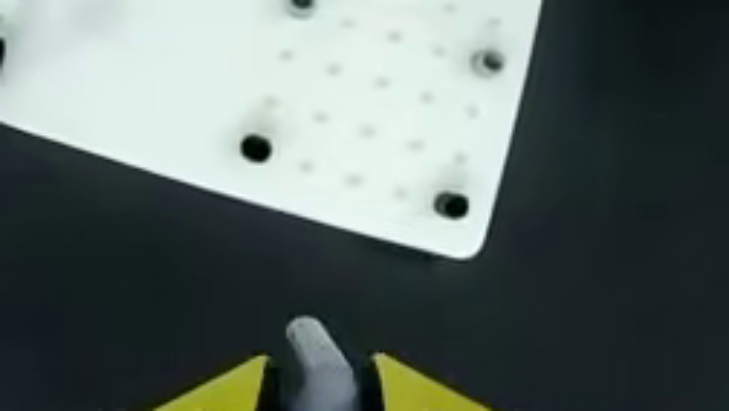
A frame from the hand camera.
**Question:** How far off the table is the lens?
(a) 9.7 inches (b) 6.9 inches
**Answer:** (a) 9.7 inches

